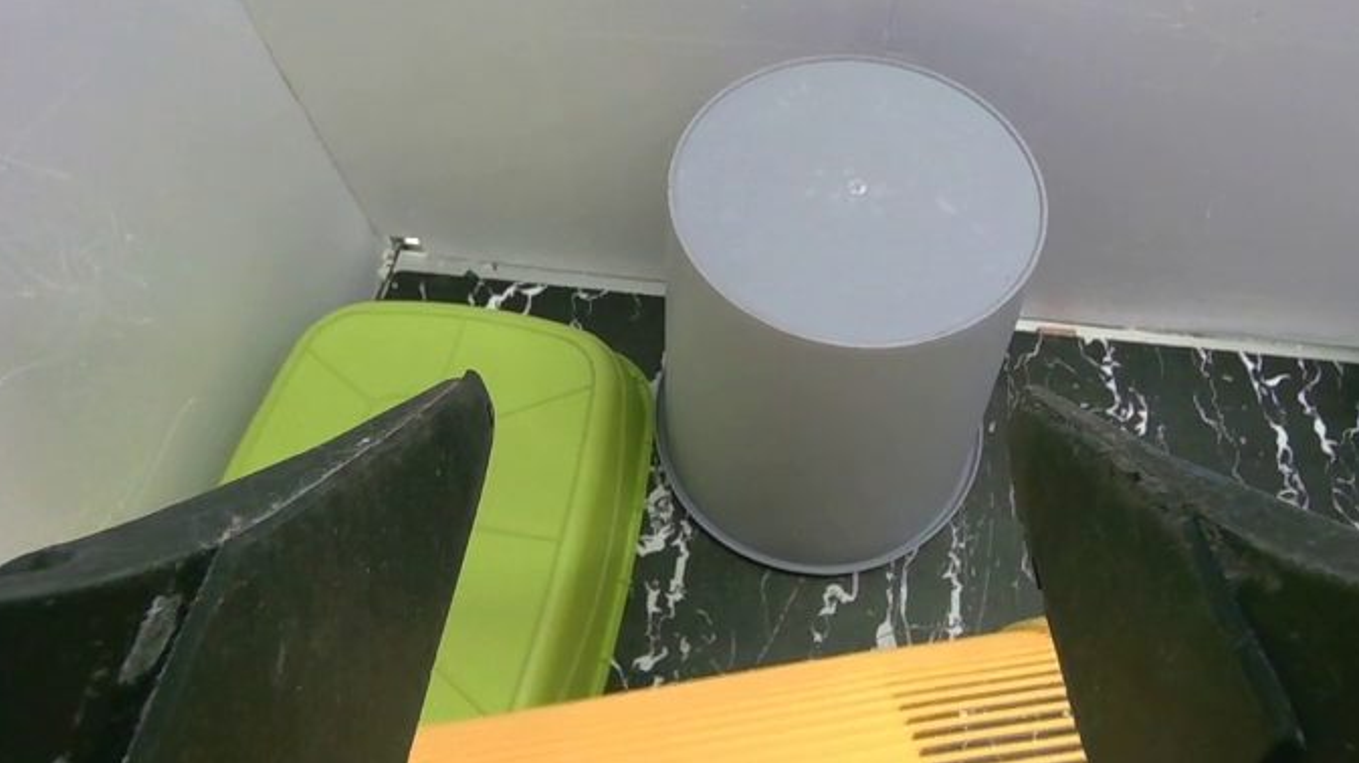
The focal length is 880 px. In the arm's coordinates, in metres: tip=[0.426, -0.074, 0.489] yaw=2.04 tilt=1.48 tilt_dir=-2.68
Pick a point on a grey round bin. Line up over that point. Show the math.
Grey round bin: pixel (853, 186)
Going straight down, the gripper lands at: (727, 760)
Gap right in the image: about 0.058 m
Gap up in the image: about 0.229 m
Image right, in the arm's axes = (cos(yaw), sin(yaw)) = (cos(2.04), sin(2.04)) = (-0.452, 0.892)
Image up, in the arm's axes = (-sin(yaw), cos(yaw)) = (-0.892, -0.452)
Move = gap right * image right + gap up * image up = 0.058 * (-0.452, 0.892) + 0.229 * (-0.892, -0.452) = (-0.230, -0.052) m
Target = tip + move = (0.426, -0.074) + (-0.230, -0.052) = (0.196, -0.126) m
Length of the move = sqrt((-0.230)^2 + (-0.052)^2) = 0.236 m
Lined up already (within 0.02 m)? 0.236 >= 0.02, so no
